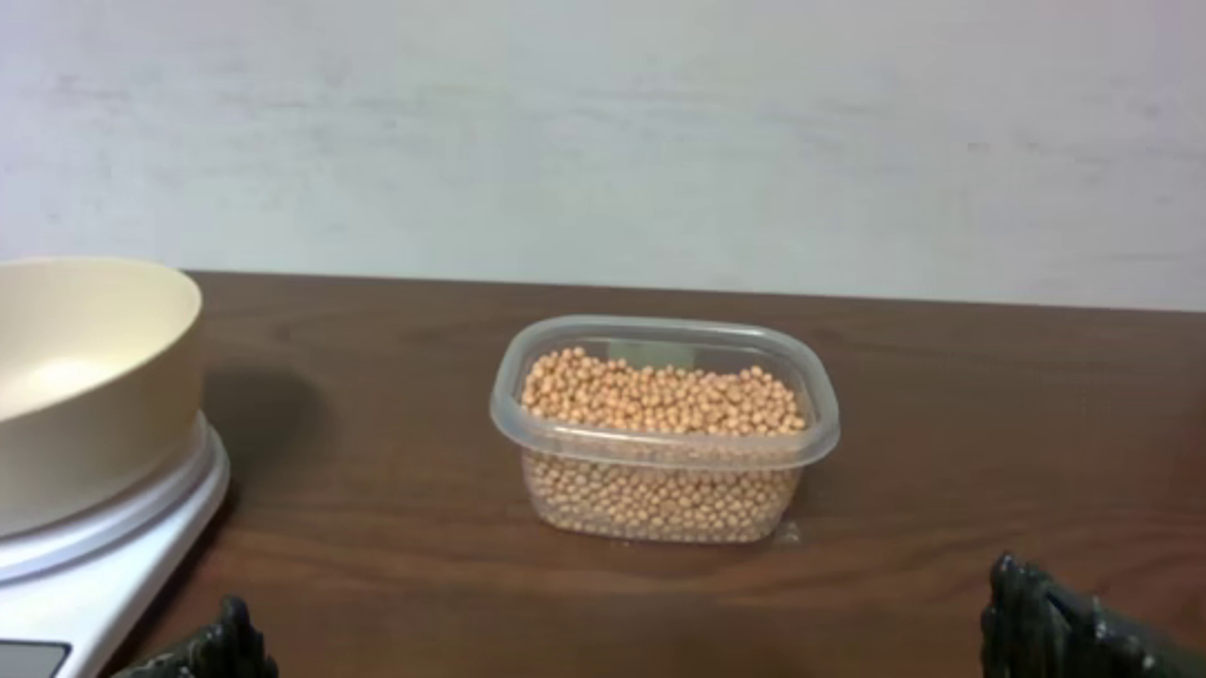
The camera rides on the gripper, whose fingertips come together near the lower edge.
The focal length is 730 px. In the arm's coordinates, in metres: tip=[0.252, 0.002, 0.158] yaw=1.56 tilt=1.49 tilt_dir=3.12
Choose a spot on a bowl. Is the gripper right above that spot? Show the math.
Bowl: pixel (47, 344)
Going straight down, the gripper lands: below the picture
Gap right in the picture ≈ -0.281 m
Gap up in the picture ≈ 0.265 m
Picture right, in the arm's axes = (cos(yaw), sin(yaw)) = (cos(1.56), sin(1.56)) = (0.011, 1.000)
Picture up, in the arm's axes = (-sin(yaw), cos(yaw)) = (-1.000, 0.011)
Move = gap right × picture right + gap up × picture up = -0.281 × (0.011, 1.000) + 0.265 × (-1.000, 0.011) = (-0.268, -0.278) m
Target = tip + move = (0.252, 0.002) + (-0.268, -0.278) = (-0.016, -0.276) m
Distance to move = √((-0.268)² + (-0.278)²) = 0.386 m
Lined up (within 0.02 m)? 0.386 ≥ 0.02, so no
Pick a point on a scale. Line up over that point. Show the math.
Scale: pixel (23, 603)
Going straight down, the gripper lands: below the picture
Gap right in the picture ≈ -0.218 m
Gap up in the picture ≈ 0.136 m
Picture right, in the arm's axes = (cos(yaw), sin(yaw)) = (cos(1.56), sin(1.56)) = (0.011, 1.000)
Picture up, in the arm's axes = (-sin(yaw), cos(yaw)) = (-1.000, 0.011)
Move = gap right × picture right + gap up × picture up = -0.218 × (0.011, 1.000) + 0.136 × (-1.000, 0.011) = (-0.138, -0.217) m
Target = tip + move = (0.252, 0.002) + (-0.138, -0.217) = (0.114, -0.215) m
Distance to move = √((-0.138)² + (-0.217)²) = 0.257 m
Lined up before moving (within 0.02 m)? 0.257 ≥ 0.02, so no
